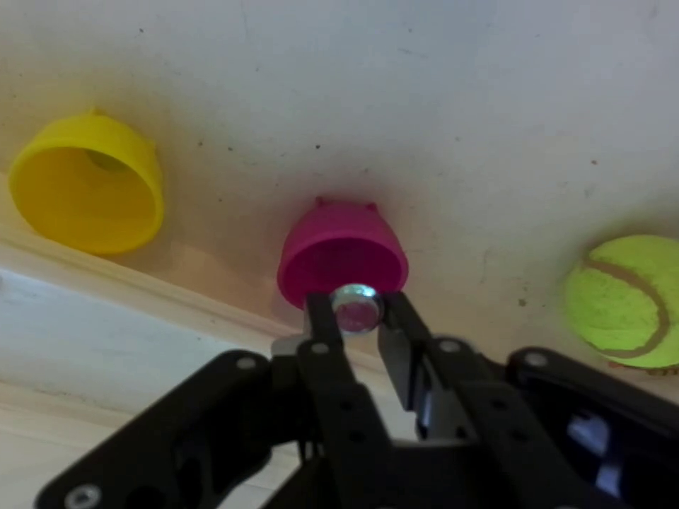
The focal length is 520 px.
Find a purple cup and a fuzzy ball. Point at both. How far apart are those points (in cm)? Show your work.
Purple cup: pixel (342, 251), depth ≈ 25.9 cm
Fuzzy ball: pixel (636, 300), depth ≈ 22.5 cm
Gap in the image plane ≈ 12.4 cm
Depth gap = 25.9 − 22.5 = 3.4 cm
Total distance = √(gap in the image plane² + depth gap²) = √(12.4² + 3.4²) = 12.9 cm
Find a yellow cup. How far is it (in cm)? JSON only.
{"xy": [86, 186], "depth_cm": 22.4}
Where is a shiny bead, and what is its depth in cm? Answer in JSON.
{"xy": [357, 309], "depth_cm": 17.1}
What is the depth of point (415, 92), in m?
0.206
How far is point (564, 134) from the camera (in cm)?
21.9
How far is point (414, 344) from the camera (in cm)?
13.4
